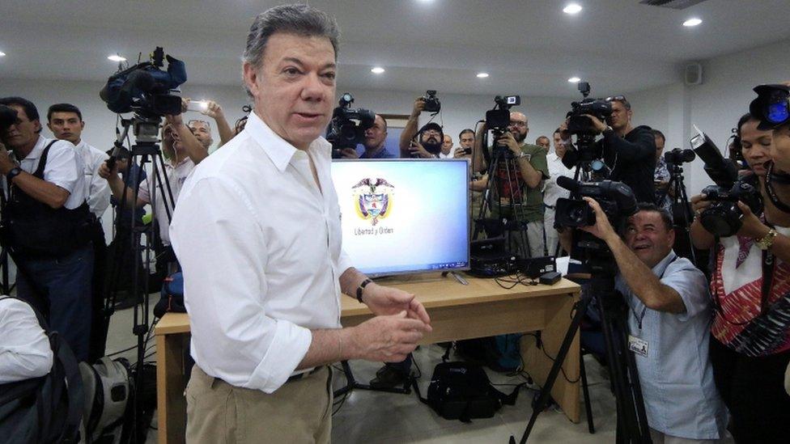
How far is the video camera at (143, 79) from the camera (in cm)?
171.6
